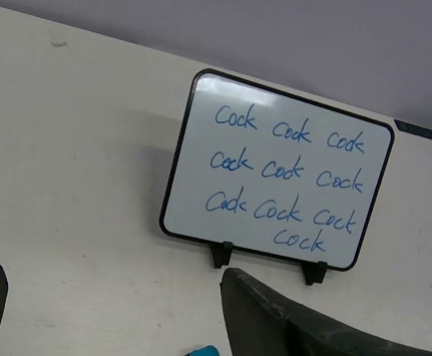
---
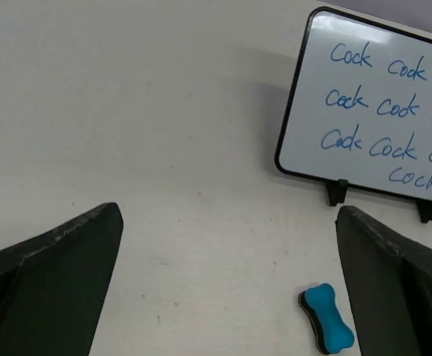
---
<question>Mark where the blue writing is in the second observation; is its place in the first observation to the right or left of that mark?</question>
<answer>Left</answer>
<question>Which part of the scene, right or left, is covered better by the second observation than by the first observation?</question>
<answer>Left</answer>
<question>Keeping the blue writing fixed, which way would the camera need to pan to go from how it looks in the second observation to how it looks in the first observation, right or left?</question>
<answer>Right</answer>
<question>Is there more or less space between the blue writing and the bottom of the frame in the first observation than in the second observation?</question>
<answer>Less</answer>
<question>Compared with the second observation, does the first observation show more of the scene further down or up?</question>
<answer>Up</answer>
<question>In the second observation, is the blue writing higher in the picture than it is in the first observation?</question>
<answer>Yes</answer>
